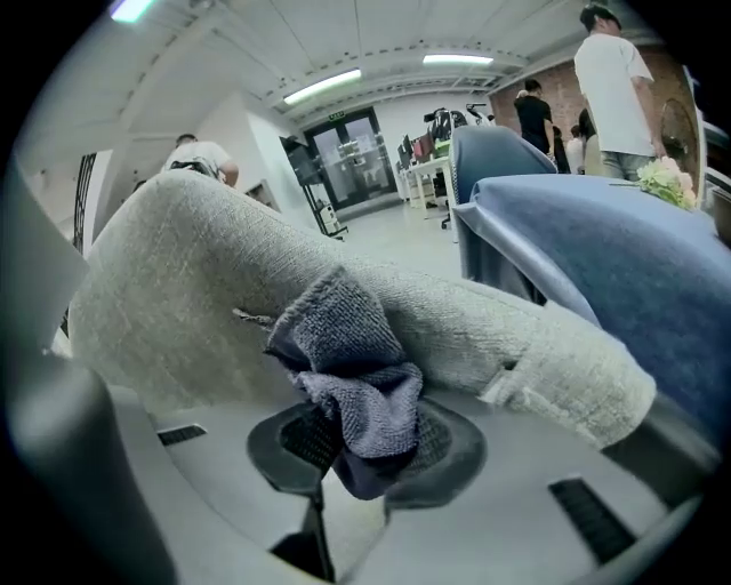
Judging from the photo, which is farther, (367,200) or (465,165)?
(367,200)

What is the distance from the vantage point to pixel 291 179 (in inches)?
100.53

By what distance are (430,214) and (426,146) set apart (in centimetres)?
147.2

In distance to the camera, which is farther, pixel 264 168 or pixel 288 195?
pixel 288 195

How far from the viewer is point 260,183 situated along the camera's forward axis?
1.957 meters

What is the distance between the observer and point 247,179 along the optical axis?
1.930 metres

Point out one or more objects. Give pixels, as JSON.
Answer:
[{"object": "bunched blue-grey cloth", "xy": [348, 378]}, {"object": "blue chair", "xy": [503, 149]}]

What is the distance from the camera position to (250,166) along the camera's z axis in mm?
1831

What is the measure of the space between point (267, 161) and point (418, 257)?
8.274 ft

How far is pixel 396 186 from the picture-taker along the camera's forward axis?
4363 mm

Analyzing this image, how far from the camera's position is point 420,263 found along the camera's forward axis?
4.891 ft

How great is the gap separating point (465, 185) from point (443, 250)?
3.924ft

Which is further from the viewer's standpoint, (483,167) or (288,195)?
(288,195)

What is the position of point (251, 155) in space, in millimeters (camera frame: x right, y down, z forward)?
(-1676, -1940, 1754)

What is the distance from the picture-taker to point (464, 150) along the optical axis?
412 millimetres

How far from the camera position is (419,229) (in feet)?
7.382

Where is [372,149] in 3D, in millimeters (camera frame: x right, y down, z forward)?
(50, -3864, 3820)

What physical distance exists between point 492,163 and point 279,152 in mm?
3267
